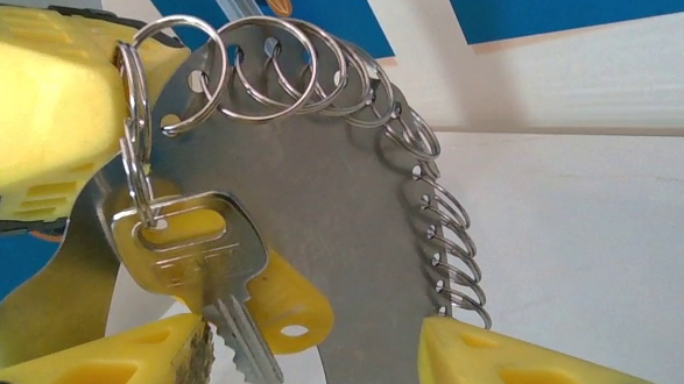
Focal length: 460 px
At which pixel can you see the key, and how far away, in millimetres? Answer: x=199, y=255, 96 millimeters
